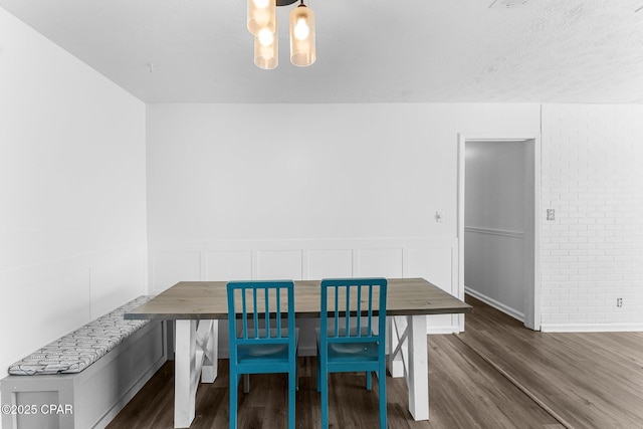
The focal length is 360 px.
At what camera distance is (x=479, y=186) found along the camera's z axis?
5148 mm

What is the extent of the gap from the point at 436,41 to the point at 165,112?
2.77 m

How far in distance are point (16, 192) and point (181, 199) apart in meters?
1.75

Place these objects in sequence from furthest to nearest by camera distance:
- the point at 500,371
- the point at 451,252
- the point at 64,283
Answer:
the point at 451,252 → the point at 500,371 → the point at 64,283

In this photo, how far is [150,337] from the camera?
2.96 meters

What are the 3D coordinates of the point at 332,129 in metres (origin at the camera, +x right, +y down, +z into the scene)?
(0.11, -0.92, 3.89)

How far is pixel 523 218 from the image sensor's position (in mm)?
4188

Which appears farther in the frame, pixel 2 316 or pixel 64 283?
pixel 64 283

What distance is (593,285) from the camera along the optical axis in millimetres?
3975

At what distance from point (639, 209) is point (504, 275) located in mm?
1558

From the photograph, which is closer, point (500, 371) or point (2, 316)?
point (2, 316)

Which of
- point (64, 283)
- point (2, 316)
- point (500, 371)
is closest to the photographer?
point (2, 316)

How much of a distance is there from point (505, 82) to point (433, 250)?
177 centimetres

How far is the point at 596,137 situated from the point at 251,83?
12.1 ft

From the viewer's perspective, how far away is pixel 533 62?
2783mm

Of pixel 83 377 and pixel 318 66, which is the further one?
pixel 318 66

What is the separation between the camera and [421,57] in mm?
2703

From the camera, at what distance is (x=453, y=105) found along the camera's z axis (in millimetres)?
3904

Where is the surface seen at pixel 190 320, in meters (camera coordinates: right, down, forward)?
(-0.83, 0.67, 2.29)

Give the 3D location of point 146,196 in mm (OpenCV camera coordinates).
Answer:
(-1836, -189, 3799)

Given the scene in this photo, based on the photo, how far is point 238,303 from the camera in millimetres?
2250

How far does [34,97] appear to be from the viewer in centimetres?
223

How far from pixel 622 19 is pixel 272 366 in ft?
9.45
